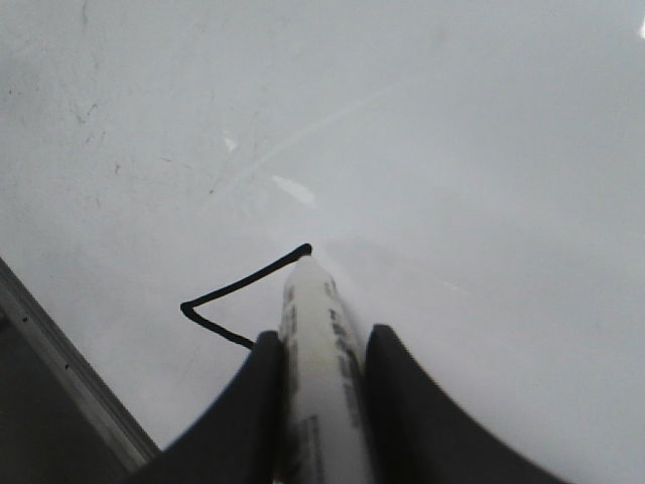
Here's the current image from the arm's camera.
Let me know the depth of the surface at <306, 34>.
It's 18.7 cm away.

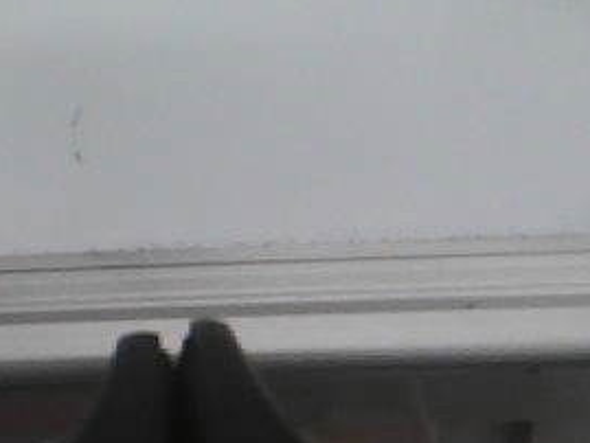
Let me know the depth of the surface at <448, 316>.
It's 17.5 cm away.

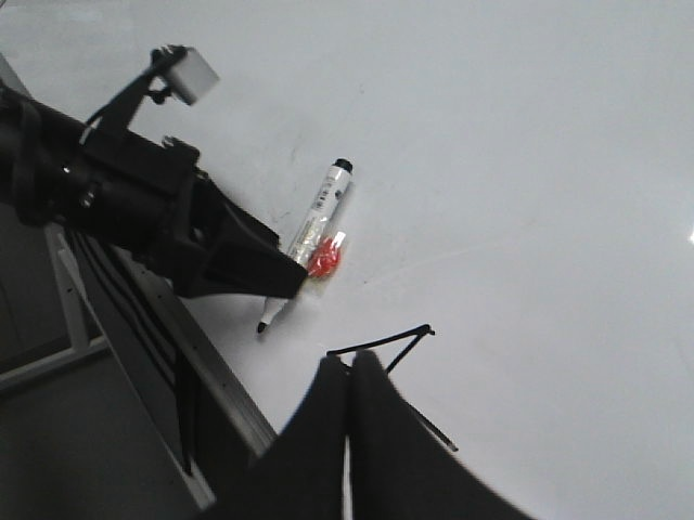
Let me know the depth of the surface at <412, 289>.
It's 31.6 cm away.

